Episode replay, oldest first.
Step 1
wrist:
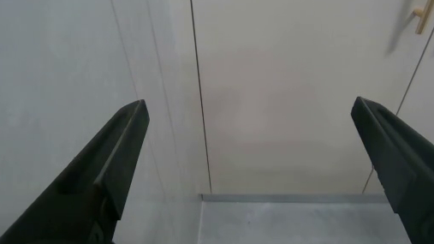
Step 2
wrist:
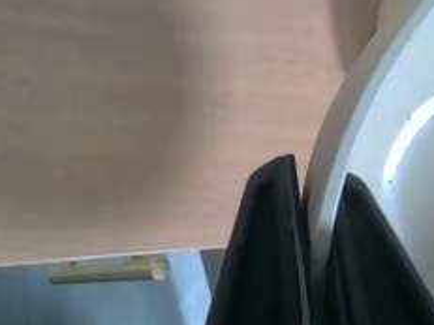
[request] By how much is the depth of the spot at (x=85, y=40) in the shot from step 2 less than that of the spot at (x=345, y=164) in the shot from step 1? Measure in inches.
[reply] 17.0 in
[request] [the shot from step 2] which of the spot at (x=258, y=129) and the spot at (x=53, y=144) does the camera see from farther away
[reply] the spot at (x=258, y=129)
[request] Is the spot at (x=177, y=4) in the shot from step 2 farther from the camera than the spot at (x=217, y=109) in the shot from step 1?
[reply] no
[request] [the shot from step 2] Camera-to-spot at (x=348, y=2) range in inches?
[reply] around 11.9 in
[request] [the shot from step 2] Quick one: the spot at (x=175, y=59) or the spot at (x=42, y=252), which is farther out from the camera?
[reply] the spot at (x=175, y=59)
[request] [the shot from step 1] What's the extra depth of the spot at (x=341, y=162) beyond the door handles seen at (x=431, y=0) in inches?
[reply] around 9.8 in
